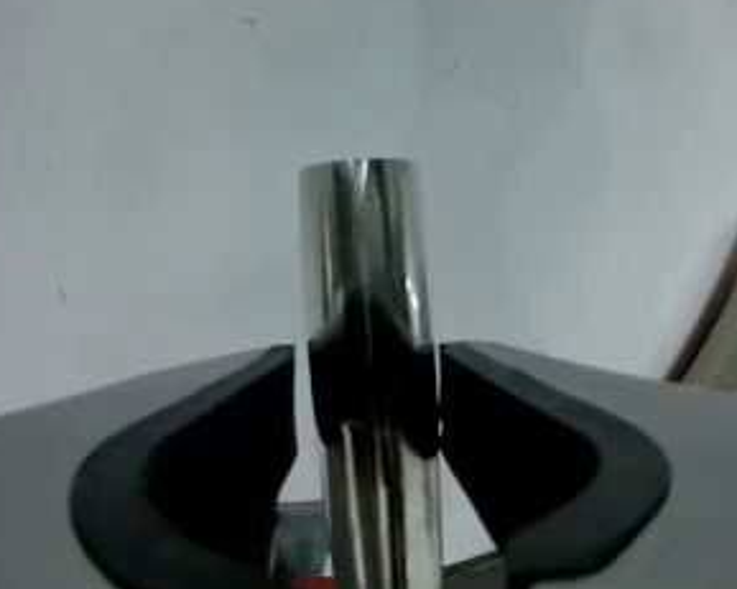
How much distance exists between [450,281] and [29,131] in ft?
1.214

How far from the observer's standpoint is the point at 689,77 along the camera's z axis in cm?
39.1

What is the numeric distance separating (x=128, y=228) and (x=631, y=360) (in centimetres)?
83.5

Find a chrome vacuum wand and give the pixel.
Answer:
(368, 281)

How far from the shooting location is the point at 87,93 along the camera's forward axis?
0.189 meters

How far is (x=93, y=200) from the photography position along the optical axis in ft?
0.744

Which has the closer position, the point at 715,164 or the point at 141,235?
the point at 141,235

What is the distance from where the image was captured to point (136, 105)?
205 mm

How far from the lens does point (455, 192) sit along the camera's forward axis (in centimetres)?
32.9

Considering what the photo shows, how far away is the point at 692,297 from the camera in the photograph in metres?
0.725

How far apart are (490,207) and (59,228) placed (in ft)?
1.184

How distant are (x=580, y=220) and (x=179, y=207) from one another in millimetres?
422

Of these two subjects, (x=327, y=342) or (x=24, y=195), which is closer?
(x=327, y=342)

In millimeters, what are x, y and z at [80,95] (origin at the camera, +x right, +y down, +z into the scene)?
(-188, -113, 188)

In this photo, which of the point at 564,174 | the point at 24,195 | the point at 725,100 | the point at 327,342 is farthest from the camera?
the point at 725,100

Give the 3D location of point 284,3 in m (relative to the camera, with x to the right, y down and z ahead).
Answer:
(-0.058, -0.187, 0.200)

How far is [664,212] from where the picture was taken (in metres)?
0.506

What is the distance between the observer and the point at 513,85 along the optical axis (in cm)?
29.4
